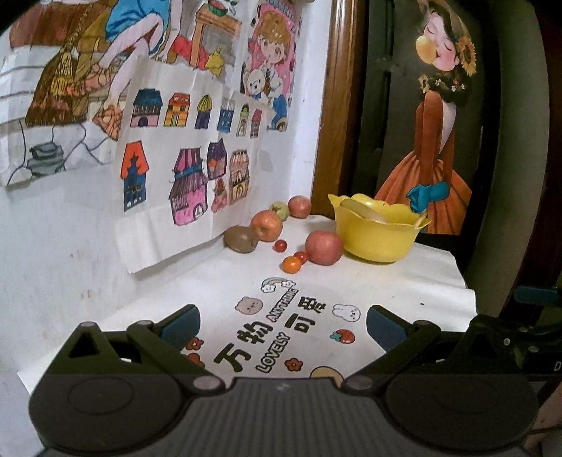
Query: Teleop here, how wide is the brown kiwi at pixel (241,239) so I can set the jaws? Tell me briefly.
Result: Somewhere near 68 mm.
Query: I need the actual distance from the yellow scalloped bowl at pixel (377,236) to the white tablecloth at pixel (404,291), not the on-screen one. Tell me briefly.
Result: About 111 mm.
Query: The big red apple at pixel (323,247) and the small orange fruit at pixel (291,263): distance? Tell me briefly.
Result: They're about 70 mm apart.
